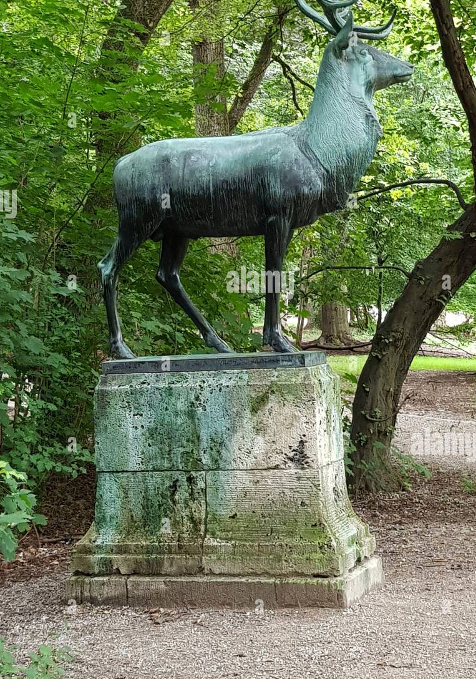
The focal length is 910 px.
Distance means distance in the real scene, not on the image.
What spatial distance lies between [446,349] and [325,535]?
87.5 feet

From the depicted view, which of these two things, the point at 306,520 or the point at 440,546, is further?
the point at 440,546

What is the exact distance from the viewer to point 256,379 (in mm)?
5274

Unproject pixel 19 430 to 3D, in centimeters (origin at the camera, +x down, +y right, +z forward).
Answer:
(72, -173, 723)

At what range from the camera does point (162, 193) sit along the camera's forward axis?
5516 mm

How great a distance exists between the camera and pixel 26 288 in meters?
7.77

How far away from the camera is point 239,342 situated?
8.24m

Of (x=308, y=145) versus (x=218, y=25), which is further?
(x=218, y=25)

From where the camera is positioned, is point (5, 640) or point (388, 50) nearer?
point (5, 640)

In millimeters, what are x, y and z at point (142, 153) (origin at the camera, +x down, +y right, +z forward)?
(-1160, -594, 5621)

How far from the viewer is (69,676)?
14.0ft

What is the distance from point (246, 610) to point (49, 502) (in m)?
3.60

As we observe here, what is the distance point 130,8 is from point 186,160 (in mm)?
5280

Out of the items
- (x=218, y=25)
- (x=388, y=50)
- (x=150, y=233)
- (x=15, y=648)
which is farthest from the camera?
(x=388, y=50)

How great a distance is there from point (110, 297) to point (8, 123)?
8.64ft

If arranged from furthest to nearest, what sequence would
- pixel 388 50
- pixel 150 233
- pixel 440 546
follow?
pixel 388 50 → pixel 440 546 → pixel 150 233

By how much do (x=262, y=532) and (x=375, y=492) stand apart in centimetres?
446

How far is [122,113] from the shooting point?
25.3 feet

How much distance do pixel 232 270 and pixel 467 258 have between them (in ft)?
8.02

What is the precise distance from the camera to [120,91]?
7674 millimetres

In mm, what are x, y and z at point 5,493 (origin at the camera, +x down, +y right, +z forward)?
(1233, -1859, 7328)

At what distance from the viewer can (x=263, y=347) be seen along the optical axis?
8675mm

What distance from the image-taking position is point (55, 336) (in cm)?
786
